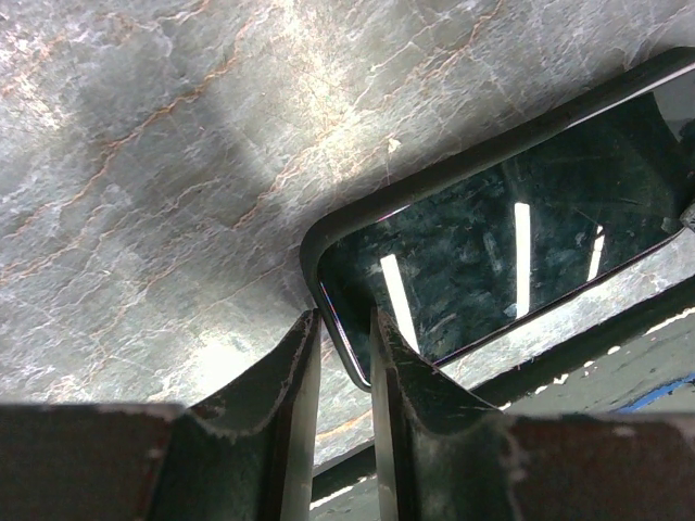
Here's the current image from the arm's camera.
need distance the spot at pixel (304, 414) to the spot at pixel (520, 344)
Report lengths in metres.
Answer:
0.143
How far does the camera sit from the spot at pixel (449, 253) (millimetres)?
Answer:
149
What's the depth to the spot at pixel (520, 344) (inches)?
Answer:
8.1
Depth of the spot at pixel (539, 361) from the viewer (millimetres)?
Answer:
220
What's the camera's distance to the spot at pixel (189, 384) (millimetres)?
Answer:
153
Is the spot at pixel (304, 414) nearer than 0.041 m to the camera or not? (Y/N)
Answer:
N
